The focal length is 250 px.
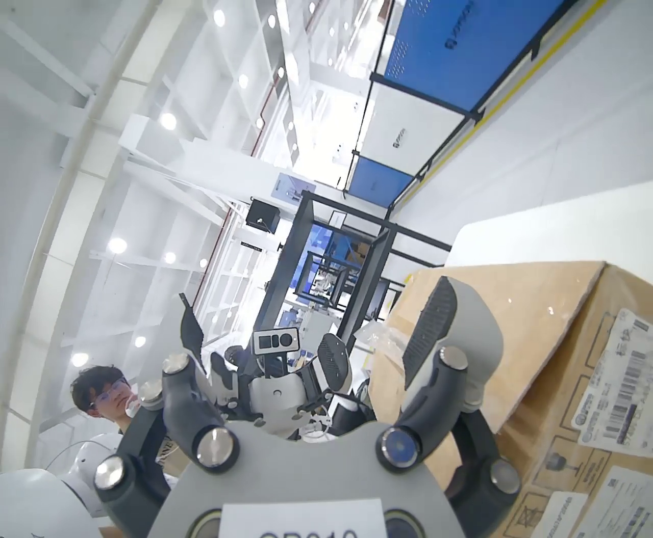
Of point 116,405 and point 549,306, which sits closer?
point 549,306

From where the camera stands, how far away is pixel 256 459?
58mm

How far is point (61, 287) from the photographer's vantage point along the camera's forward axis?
8.925ft

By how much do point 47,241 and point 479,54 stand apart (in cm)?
465.9

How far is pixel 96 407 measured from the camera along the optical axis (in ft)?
2.86

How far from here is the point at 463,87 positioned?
2.07m

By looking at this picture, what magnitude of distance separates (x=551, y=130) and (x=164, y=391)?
2.02 metres

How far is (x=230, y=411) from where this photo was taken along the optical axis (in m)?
0.23

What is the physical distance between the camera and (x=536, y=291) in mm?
177

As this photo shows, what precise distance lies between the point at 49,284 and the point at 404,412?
4.15 metres

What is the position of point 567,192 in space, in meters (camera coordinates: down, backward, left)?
(-0.369, -1.076, -1.140)

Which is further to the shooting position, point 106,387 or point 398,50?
point 398,50

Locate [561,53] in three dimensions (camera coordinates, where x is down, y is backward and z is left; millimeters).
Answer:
(-1401, -1360, -1533)

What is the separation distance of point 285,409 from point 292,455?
21.6 centimetres

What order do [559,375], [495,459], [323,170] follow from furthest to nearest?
1. [323,170]
2. [559,375]
3. [495,459]

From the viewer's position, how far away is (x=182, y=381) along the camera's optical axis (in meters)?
0.07

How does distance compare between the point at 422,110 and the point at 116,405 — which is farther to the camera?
the point at 422,110

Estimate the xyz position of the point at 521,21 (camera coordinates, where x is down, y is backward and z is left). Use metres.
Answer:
(-1.684, -1.432, -1.336)

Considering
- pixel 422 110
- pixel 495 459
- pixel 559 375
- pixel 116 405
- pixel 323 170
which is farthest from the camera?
pixel 323 170

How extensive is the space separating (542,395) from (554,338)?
3.5 centimetres

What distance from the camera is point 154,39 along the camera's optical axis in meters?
2.55

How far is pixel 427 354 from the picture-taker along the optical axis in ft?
0.27

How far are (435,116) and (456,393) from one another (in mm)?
3170
